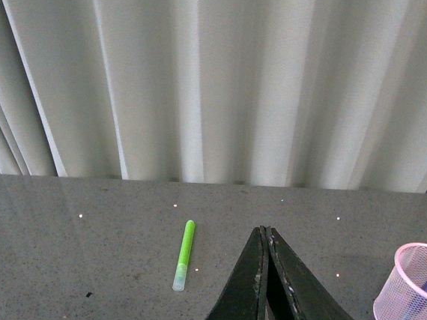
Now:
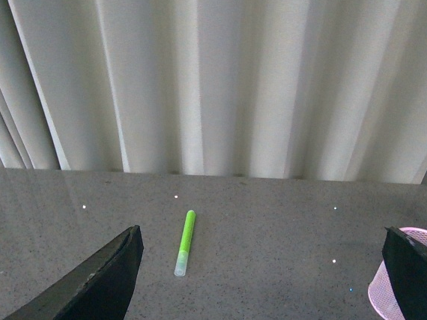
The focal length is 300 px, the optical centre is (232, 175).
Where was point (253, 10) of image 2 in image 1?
[255, 14]
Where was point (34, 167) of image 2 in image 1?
[31, 173]
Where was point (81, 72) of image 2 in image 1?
[78, 77]
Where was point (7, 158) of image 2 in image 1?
[2, 164]
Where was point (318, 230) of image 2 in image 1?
[320, 241]
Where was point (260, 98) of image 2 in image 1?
[262, 105]
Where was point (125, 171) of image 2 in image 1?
[123, 178]
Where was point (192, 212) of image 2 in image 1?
[191, 222]
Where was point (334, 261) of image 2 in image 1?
[338, 275]
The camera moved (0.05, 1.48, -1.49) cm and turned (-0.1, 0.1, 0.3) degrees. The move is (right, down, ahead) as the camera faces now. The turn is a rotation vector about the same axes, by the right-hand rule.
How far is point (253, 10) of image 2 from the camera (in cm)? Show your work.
In image 1: (255, 14)
Lens distortion: small
Without the rotation = (255, 14) rotated by (0.1, -0.1, -0.3) degrees = (254, 13)
Shift in y = 13 - 10 = 3 px, too small to triangulate
Depth ≈ 49.6 cm
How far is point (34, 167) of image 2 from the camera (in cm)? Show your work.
In image 1: (31, 173)
Lens distortion: small
Without the rotation = (31, 173) rotated by (0.1, -0.1, -0.3) degrees = (30, 174)
Shift in y = 174 - 167 = 7 px, too small to triangulate
Depth ≈ 64.4 cm
